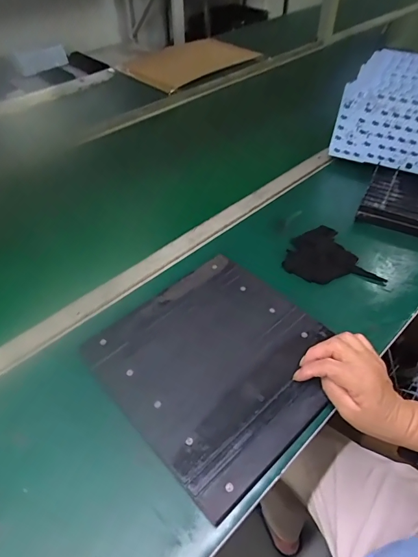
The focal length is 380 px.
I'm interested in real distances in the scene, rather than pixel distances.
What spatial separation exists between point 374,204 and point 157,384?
494 millimetres

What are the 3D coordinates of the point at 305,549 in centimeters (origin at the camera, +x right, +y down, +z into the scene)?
(23.6, 66.5, 92.8)

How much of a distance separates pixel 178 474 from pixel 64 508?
0.366ft

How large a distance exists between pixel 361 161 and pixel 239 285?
1.359 feet

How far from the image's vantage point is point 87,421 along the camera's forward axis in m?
0.408

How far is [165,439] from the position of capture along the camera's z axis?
0.391 meters

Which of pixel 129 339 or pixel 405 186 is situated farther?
pixel 405 186

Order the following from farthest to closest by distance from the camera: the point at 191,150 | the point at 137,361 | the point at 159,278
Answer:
1. the point at 191,150
2. the point at 159,278
3. the point at 137,361

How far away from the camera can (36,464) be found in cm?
38.3

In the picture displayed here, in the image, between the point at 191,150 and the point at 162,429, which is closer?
the point at 162,429

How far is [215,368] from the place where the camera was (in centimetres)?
44.3

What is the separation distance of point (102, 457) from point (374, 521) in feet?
1.341

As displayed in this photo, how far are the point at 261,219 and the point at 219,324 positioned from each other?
0.784ft

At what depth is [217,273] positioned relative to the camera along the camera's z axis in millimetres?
539

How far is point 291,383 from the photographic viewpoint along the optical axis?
430 mm

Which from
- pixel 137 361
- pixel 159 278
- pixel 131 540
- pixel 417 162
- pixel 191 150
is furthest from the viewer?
pixel 191 150

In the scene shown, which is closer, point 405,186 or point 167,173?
point 405,186

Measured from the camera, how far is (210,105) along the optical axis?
1037 mm

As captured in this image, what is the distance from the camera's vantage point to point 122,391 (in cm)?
42.8

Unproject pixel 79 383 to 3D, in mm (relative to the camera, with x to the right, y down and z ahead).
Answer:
(-147, 119, 429)

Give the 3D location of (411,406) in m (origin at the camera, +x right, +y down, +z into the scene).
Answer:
(0.221, 0.140, 0.413)

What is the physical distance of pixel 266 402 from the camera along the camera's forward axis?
0.417m

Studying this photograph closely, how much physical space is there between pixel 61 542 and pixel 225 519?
0.149 m
